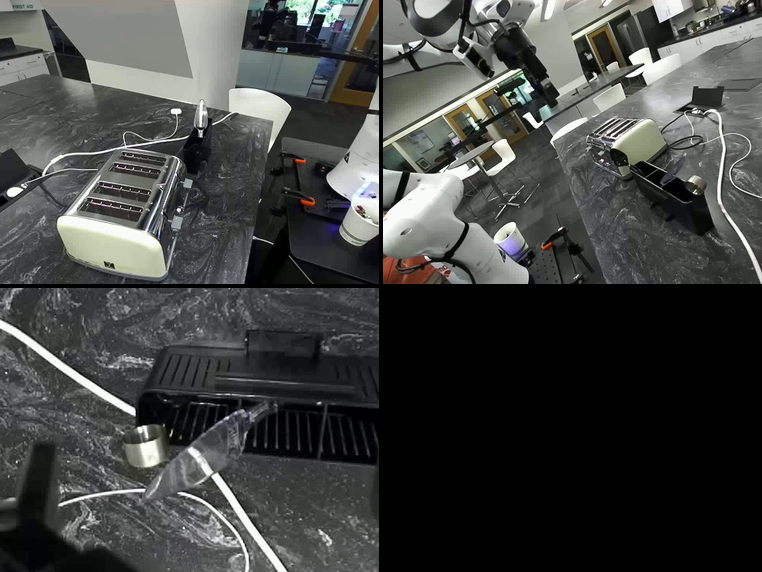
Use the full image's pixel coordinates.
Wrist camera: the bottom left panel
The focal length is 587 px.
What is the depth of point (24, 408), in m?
0.70
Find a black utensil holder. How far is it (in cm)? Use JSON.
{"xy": [290, 374], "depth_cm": 54.1}
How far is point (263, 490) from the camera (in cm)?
67.8
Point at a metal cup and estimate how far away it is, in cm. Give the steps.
Position in the image: (145, 446)
Edges: (124, 448), (168, 444)
Apparent size = sqrt((168 - 124)^2 + (448 - 444)^2) = 44 px
Actual size: about 3.8 cm
Depth = focal length * actual size / apparent size = 587 * 3.8 / 44 = 50.7 cm
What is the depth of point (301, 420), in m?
0.51
